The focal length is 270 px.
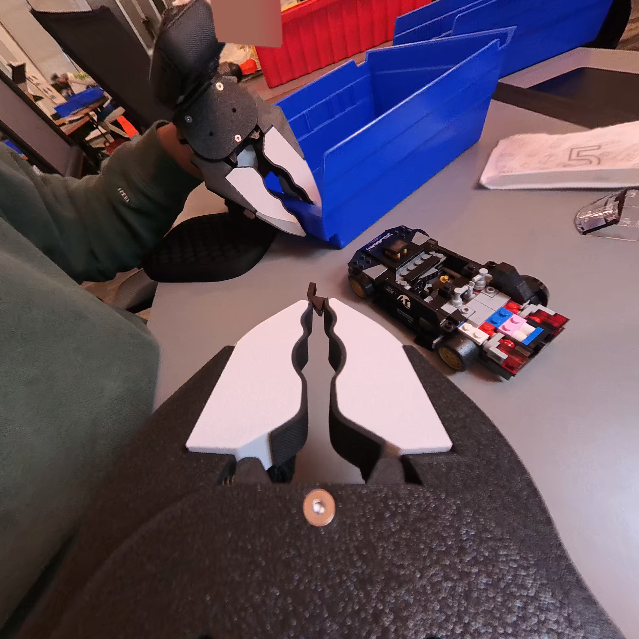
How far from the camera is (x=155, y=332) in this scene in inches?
11.62

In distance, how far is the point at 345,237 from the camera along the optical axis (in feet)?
0.941

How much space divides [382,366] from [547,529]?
0.049m

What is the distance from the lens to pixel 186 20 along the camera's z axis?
0.156 meters

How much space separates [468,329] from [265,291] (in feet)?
0.643

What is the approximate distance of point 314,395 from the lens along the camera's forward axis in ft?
0.657

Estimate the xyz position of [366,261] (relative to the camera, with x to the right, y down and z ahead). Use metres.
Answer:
(0.041, -0.050, 0.231)

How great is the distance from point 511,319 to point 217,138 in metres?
0.281

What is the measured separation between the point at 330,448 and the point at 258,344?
112 mm

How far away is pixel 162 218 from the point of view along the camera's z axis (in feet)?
1.176

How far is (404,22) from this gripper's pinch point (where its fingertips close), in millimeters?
714

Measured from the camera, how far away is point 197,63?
16.9 centimetres

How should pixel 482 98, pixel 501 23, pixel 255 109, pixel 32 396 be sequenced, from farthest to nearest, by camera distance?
pixel 501 23 → pixel 482 98 → pixel 255 109 → pixel 32 396

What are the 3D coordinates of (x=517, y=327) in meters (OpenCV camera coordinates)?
(0.124, 0.005, 0.168)

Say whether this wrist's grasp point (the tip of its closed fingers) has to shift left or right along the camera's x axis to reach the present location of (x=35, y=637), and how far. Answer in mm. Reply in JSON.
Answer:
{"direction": "left", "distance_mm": 41}

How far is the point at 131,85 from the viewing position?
0.805 metres

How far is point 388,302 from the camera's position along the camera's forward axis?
0.220m

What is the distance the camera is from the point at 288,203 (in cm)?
29.1

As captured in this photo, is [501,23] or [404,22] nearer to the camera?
[501,23]

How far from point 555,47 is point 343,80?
14.89 inches

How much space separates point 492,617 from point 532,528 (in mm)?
20

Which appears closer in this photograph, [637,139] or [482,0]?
[637,139]

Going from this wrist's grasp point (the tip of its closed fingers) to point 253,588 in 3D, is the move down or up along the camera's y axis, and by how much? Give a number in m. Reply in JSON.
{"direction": "down", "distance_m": 0.049}

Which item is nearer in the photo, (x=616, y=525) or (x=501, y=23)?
(x=616, y=525)

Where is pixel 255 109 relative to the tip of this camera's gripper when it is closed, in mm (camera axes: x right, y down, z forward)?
(-59, -185, 103)

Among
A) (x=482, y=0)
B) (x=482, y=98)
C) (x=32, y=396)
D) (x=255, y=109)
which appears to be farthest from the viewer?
(x=482, y=0)

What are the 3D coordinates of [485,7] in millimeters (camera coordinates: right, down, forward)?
(239, -450, 386)
